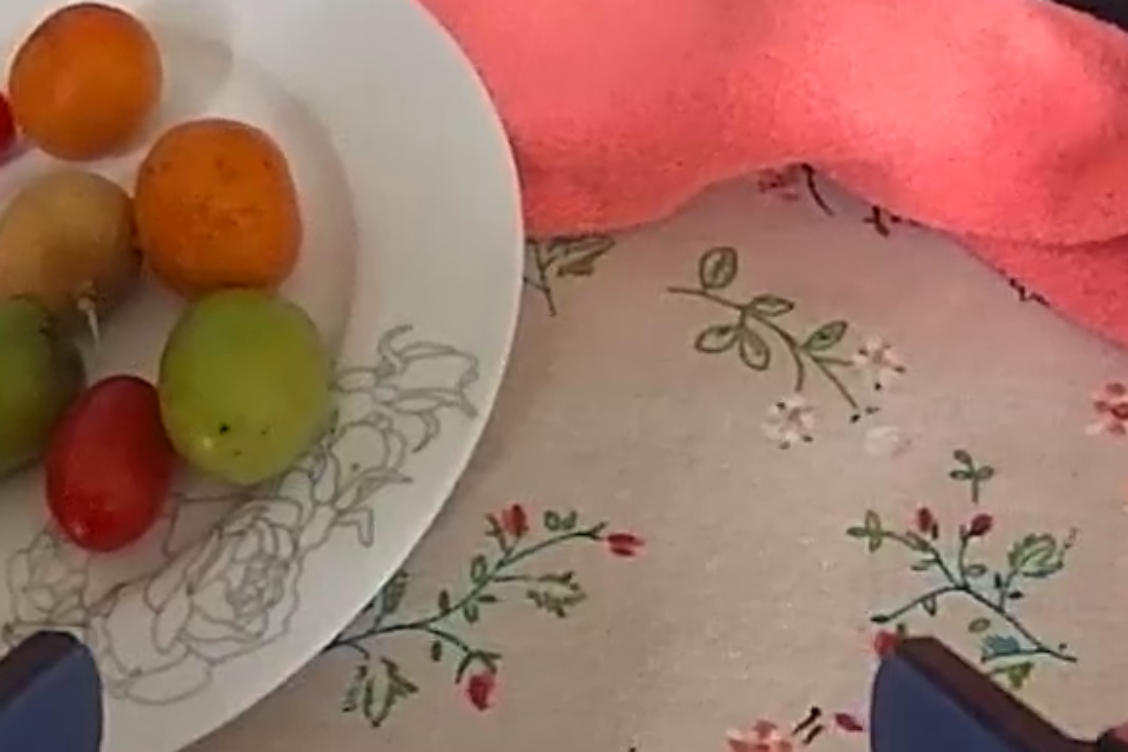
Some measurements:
Horizontal move in the image needed to bring the white plate at x=291, y=38 to the small red tomato at x=108, y=452: left.
The way the pink towel at x=986, y=81 must go, vertically in the frame, to land at the green fruit at x=248, y=364 is down.
With the camera unmoved, the horizontal direction the green fruit at x=248, y=364 must move in to be centred is right.
The pink towel at x=986, y=81, as compared with the white plate at x=291, y=38, is found further to the right in the image.
The answer for where the pink towel at x=986, y=81 is vertically in the image relative to the small red tomato at x=108, y=452 is up.
The answer for where the white plate at x=291, y=38 is vertically in the image relative to the small red tomato at x=108, y=452 is up.
